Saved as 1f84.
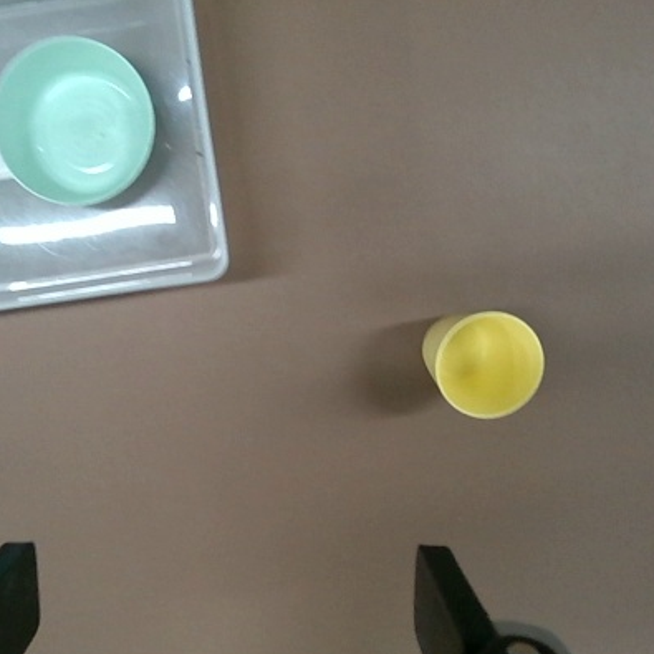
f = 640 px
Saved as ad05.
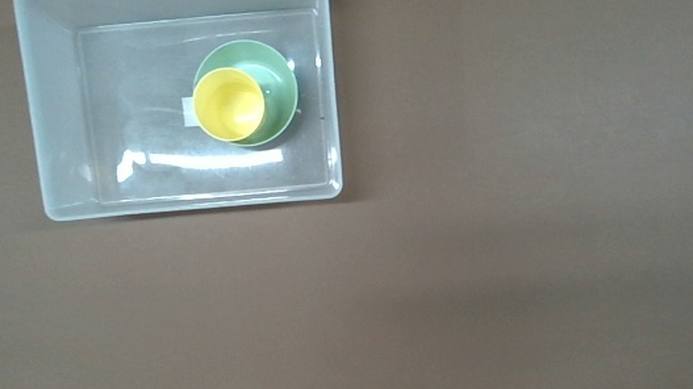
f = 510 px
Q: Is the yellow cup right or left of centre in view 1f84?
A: Right
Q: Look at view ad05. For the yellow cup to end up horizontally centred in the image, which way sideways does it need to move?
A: Right
